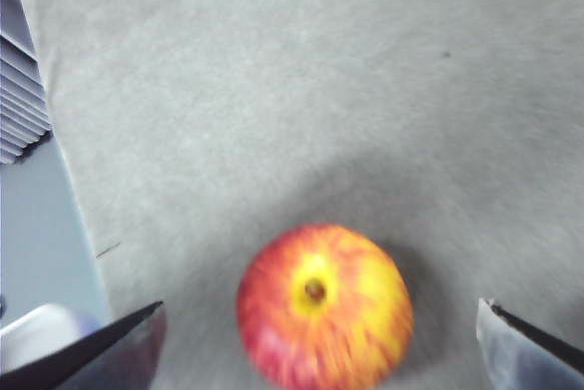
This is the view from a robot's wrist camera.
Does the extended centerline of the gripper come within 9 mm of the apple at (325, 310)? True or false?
False.
